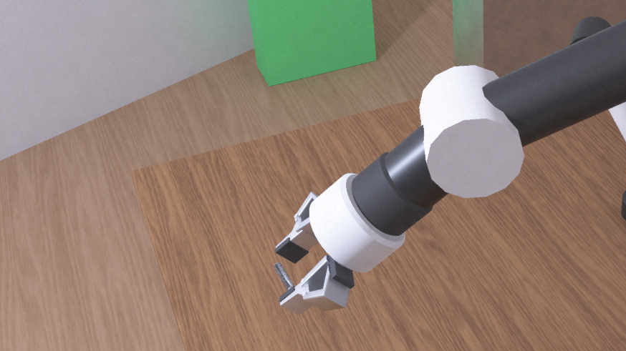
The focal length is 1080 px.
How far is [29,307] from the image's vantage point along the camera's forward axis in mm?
2709

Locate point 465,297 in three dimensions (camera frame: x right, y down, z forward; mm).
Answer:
(208, 166, 1469)

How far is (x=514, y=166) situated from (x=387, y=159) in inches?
4.31

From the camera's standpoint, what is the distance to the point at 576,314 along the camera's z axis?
4.665 ft

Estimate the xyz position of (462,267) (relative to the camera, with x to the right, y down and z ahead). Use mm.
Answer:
(210, 130, 1521)

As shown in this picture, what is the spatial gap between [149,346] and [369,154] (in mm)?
1012

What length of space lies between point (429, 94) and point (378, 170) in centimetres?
7.6

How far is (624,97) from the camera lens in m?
0.845

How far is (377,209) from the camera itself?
90.9 cm

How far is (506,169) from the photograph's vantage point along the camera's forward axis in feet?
2.840

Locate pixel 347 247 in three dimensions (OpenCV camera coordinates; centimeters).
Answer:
(3.0, 6.2, 92.1)

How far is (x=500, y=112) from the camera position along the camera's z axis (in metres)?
0.855

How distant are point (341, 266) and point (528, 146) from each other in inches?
34.73

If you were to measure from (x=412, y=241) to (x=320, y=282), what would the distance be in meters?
0.644

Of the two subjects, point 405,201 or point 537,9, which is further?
point 537,9

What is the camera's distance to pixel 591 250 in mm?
1523

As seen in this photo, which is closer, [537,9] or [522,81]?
[522,81]

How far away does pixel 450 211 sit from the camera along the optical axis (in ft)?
5.340

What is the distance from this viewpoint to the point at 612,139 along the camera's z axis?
173.9 cm

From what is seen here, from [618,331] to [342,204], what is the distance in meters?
0.623
